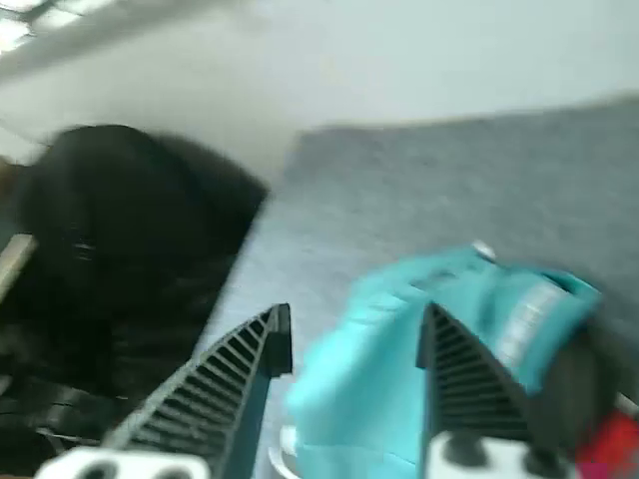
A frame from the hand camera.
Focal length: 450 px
Q1. Which one is more distant from the lens: the teal shirt @ 384,339 or the surface at 487,228?
A1. The surface at 487,228.

Q2. Which one is more distant from the lens: the surface at 362,54 or the surface at 414,298?
A2. The surface at 362,54.

Q3. Which one is more distant from the lens: the surface at 117,67 or the surface at 333,182?
A3. The surface at 117,67.

